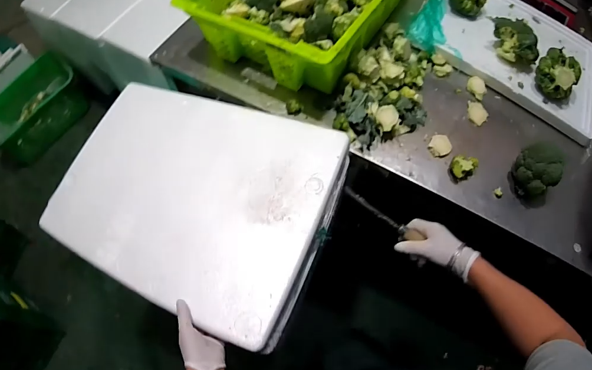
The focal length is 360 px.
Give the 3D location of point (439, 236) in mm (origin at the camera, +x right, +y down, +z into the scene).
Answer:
(231, 87, 549)

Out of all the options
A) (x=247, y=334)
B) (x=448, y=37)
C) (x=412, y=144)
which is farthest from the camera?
(x=448, y=37)

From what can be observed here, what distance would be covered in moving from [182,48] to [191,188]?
0.445 metres

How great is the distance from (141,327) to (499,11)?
176.1 centimetres

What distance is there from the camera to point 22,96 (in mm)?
1760

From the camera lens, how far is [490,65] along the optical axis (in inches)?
31.21

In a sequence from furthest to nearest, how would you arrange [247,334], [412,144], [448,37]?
[448,37]
[412,144]
[247,334]

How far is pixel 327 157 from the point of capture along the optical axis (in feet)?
2.139

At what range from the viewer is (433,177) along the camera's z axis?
2.272ft

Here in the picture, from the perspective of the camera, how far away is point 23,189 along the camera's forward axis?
1.613m

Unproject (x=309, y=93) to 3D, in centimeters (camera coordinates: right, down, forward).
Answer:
(3.1, -20.0, 78.3)

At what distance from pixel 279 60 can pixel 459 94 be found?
43.7cm

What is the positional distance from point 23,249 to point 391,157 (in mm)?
1809

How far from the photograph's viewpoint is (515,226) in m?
0.636

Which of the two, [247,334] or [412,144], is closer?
[247,334]

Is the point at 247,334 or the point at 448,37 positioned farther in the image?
the point at 448,37

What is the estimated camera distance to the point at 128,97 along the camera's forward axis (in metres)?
0.771

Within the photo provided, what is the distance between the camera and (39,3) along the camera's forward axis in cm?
128.6

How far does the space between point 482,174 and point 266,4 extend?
61.3cm

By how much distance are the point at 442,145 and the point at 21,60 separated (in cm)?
218.8

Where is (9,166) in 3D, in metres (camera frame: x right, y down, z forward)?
(-1.624, -0.057, 1.608)

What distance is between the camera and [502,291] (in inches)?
16.80
